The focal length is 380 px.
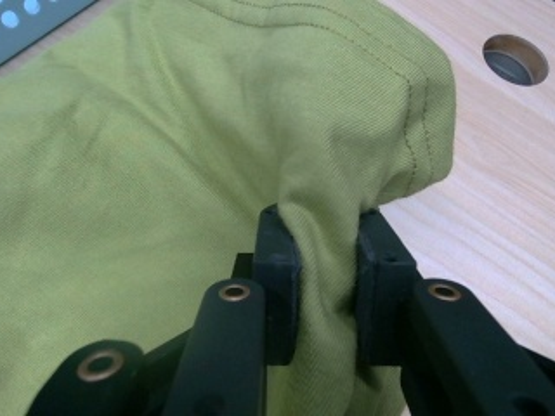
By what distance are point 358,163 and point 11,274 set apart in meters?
0.155

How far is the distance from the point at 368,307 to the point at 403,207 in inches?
5.90

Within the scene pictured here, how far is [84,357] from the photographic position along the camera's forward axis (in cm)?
5.8

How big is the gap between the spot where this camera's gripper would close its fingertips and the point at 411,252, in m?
0.113

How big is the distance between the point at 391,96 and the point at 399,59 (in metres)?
0.010

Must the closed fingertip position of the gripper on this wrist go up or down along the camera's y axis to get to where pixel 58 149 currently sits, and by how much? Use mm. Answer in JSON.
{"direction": "up", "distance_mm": 32}

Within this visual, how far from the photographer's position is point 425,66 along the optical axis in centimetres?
8.9

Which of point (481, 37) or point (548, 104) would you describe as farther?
point (481, 37)

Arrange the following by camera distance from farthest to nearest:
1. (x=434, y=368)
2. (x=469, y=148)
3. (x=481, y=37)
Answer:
(x=481, y=37) → (x=469, y=148) → (x=434, y=368)

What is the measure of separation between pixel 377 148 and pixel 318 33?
33 millimetres

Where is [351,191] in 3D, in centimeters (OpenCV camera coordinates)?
(1.6, -0.4, 8.3)

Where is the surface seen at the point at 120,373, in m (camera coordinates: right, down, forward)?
(-0.023, 0.024, 0.056)

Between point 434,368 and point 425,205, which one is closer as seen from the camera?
point 434,368

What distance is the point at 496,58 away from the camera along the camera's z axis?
279 mm

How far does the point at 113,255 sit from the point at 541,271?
0.222m

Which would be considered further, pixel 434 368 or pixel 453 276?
pixel 453 276

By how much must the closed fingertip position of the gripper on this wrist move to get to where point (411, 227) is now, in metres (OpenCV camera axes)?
(0.064, 0.005, 0.097)

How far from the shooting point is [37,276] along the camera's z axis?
16.2cm

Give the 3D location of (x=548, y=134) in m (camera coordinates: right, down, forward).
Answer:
(0.179, -0.049, 0.244)

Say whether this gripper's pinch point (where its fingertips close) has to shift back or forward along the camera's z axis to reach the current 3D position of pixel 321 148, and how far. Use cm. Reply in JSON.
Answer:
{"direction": "back", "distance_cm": 2.8}

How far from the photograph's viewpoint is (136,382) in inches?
2.23

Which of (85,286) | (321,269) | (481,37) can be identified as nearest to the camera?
(321,269)

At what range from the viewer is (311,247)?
8.0 centimetres

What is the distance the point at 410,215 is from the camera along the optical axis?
0.697ft

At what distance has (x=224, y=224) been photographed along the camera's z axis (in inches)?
6.43

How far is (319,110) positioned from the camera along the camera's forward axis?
0.086 m

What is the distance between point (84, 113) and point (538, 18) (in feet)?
1.088
